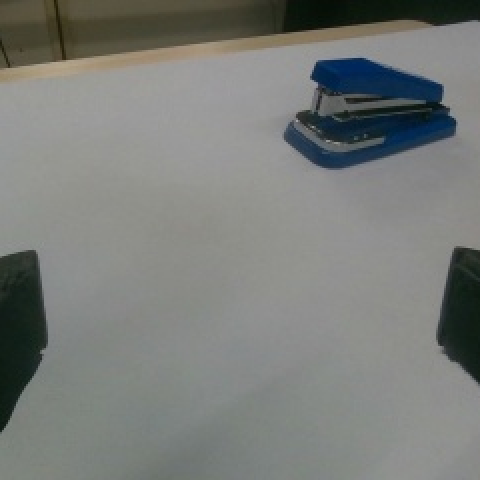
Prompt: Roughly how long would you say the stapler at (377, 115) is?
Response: approx. 115 mm

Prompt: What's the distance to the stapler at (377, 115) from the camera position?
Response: approx. 300 mm

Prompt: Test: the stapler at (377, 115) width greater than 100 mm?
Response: no

